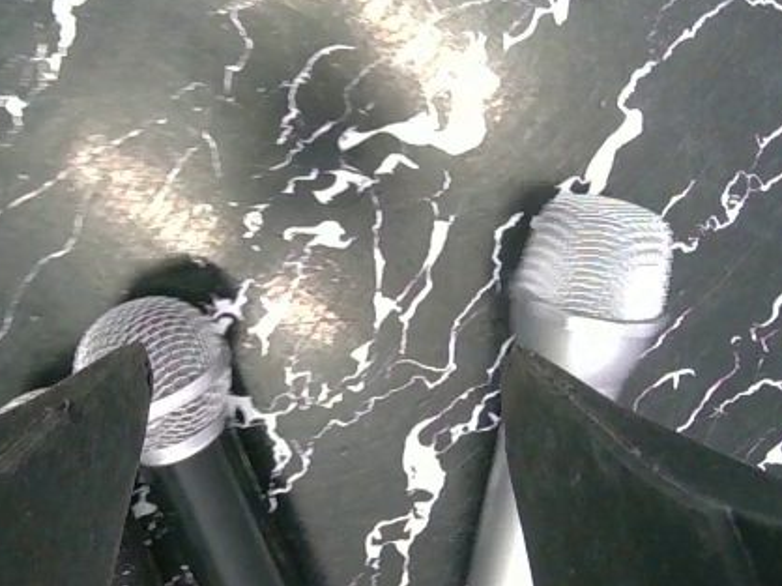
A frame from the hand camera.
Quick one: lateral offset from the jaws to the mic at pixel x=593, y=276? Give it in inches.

3.2 in right

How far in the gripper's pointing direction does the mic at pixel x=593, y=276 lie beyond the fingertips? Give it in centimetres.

6.0 cm

